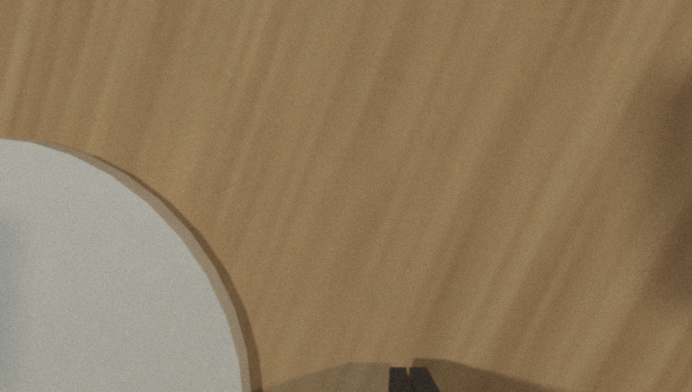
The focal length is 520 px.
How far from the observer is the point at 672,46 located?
2.95 inches

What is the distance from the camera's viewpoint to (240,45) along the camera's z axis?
0.279 feet

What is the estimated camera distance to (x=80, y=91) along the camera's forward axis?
0.091m

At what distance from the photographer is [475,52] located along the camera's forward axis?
0.260 ft

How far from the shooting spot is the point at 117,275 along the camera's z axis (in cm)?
9.0

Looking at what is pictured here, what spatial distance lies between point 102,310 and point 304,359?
0.037 metres

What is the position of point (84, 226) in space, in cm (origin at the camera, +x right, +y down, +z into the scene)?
(-4.5, 0.5, 9.0)

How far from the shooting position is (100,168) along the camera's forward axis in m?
0.088

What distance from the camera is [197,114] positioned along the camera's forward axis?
0.088 metres

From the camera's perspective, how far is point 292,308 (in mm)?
90

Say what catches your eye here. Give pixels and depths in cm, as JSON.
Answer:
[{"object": "coaster", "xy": [104, 284], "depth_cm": 9.1}]

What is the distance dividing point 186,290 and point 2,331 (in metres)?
0.038

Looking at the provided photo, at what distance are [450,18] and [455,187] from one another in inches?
1.03

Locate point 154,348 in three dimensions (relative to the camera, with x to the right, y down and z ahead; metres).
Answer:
(-0.034, 0.027, 0.091)
